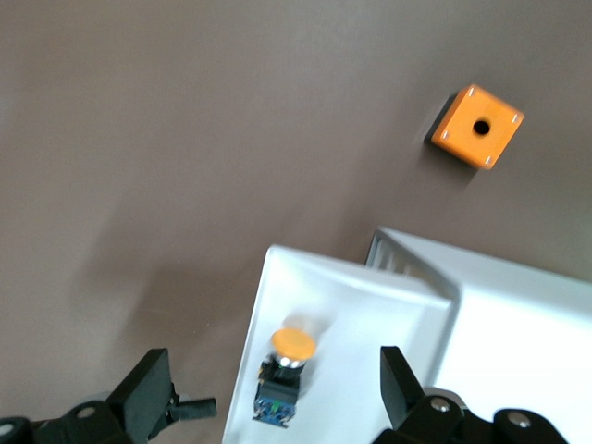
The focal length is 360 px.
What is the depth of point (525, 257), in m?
0.527
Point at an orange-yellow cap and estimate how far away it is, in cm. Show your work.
Location: (292, 344)
Opposite edges: (272, 336), (314, 351)
Span in pixels = √((314 − 272)² + (351 − 336)²) = 45 px
Physical span ≈ 3.7 cm
Distance from the camera = focal length × physical span / span in pixels = 360 × 3.7 / 45 = 29.6 cm
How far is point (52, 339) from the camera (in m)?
0.560
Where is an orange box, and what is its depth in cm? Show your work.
Location: (475, 129)
Opposite edges: (457, 156), (493, 96)
Span in pixels = √((493 − 457)² + (156 − 96)²) = 70 px
Physical span ≈ 8.0 cm
Distance from the camera = focal length × physical span / span in pixels = 360 × 8.0 / 70 = 41.1 cm
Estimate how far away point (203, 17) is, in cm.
47.1
